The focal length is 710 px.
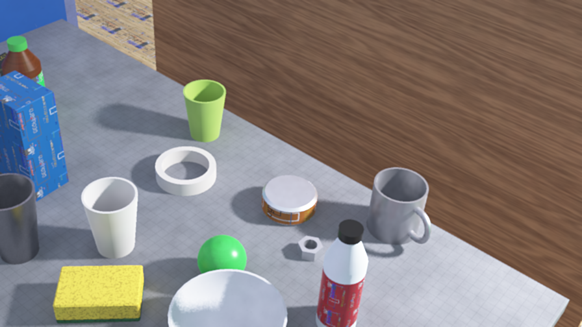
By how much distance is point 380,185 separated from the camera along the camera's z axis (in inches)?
42.22

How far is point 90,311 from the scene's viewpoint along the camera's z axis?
89.5 centimetres

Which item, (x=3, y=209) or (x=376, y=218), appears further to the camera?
(x=376, y=218)

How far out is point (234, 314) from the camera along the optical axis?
929 mm

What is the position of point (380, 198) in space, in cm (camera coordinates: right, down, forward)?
(13.0, 5.1, 102.0)

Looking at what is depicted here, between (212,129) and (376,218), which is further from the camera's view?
(212,129)

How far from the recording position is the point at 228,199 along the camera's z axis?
111.1 cm

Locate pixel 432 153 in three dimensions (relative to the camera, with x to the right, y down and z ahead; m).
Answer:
(0.277, -0.020, 1.388)

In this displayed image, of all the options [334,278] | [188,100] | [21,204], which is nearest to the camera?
[334,278]

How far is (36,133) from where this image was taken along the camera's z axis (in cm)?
101.7

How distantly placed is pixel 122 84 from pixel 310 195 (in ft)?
1.586

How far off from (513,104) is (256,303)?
23.38 inches

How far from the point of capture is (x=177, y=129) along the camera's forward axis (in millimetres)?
1244

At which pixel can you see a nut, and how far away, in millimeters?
(308, 252), 1010 millimeters

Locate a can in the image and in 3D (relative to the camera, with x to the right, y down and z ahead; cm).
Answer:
(289,200), at (-0.2, 5.5, 106.6)

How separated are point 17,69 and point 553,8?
2.833 ft

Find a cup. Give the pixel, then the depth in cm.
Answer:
(115, 224), 94.7 cm

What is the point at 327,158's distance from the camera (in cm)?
159.3

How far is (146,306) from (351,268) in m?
0.288

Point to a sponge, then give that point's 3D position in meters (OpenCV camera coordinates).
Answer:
(99, 294), at (-0.245, 0.167, 0.903)

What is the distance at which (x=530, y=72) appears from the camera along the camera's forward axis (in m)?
1.173
